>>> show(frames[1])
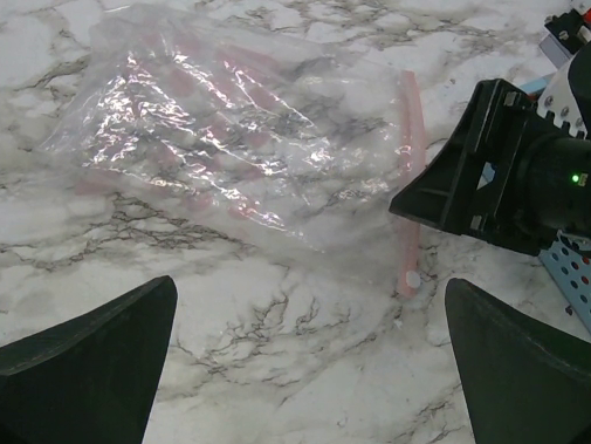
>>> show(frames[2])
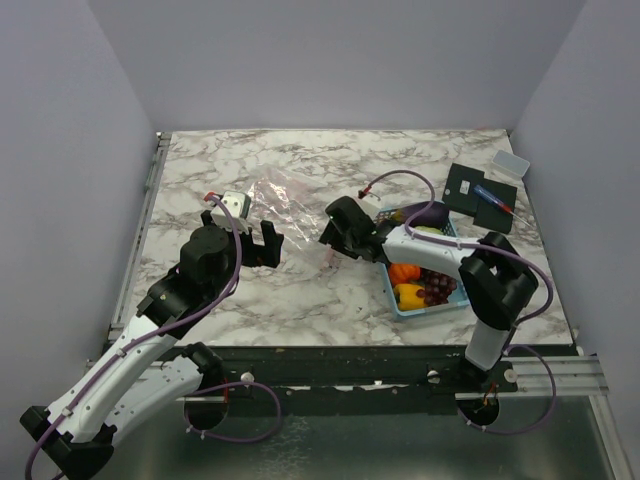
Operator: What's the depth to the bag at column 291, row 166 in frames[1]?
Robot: 45 cm
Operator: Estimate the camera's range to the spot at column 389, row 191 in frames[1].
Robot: 45 cm
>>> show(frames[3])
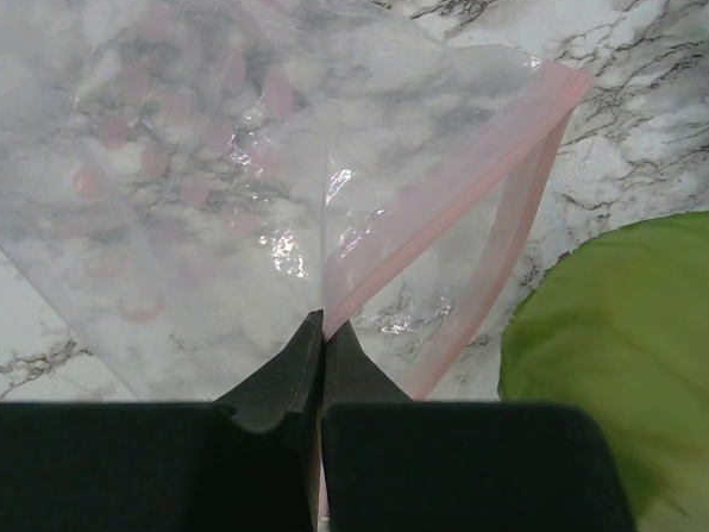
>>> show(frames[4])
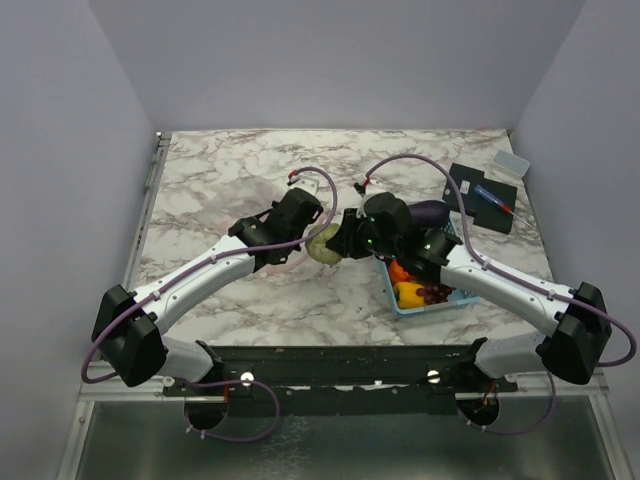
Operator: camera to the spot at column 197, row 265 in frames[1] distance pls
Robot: 40 cm
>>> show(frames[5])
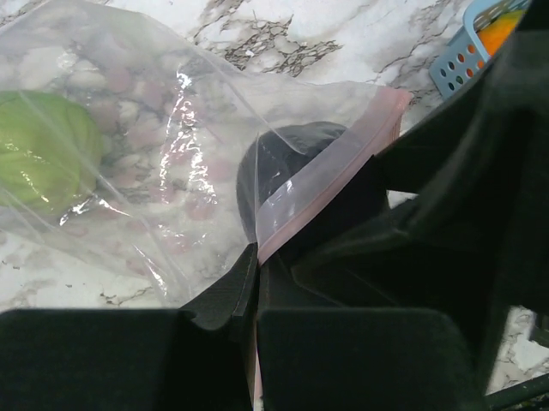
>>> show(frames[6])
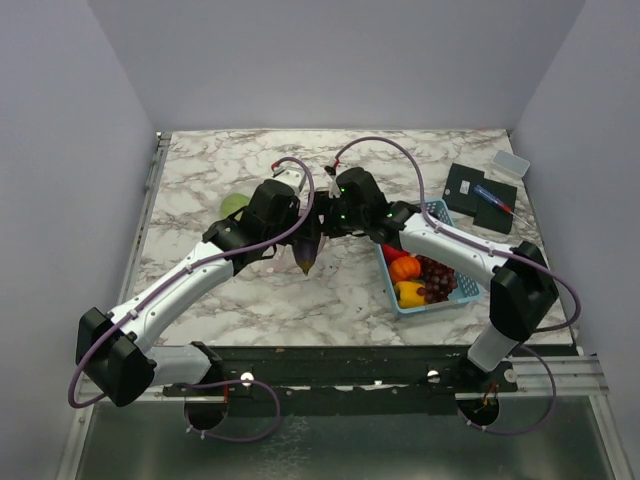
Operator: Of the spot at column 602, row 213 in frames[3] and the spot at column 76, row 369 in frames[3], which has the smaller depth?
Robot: the spot at column 602, row 213 in frames[3]
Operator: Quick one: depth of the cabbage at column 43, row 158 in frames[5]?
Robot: 30 cm
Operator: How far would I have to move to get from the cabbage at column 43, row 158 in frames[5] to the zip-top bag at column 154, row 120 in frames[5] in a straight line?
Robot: 10 cm
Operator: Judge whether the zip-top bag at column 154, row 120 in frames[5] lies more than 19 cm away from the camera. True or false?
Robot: true
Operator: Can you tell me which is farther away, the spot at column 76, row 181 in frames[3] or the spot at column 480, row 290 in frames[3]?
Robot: the spot at column 76, row 181 in frames[3]
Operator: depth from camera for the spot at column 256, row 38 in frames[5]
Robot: 33 cm
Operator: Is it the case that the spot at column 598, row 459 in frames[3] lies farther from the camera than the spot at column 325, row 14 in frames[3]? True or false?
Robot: false
